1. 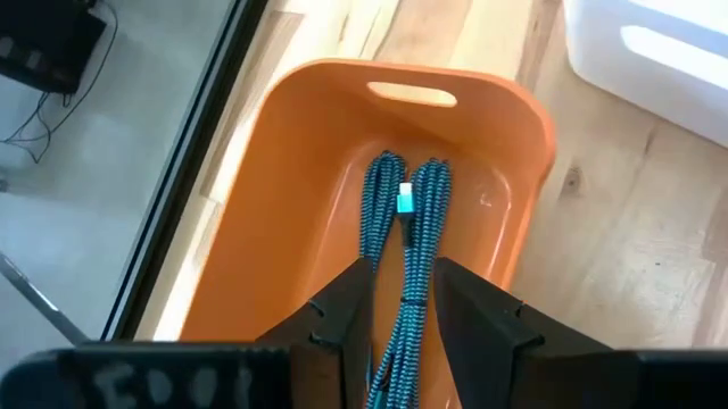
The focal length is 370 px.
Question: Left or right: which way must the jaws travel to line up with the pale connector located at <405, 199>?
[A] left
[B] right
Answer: [B]

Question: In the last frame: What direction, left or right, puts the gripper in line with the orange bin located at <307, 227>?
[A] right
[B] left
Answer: [B]

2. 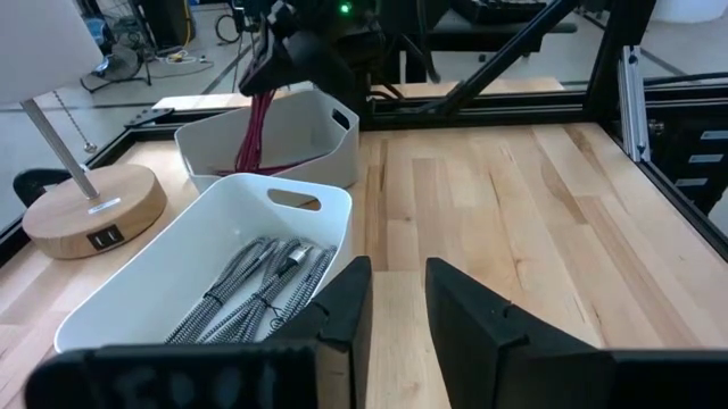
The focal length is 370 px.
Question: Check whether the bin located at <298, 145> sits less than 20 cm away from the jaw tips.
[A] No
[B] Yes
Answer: [A]

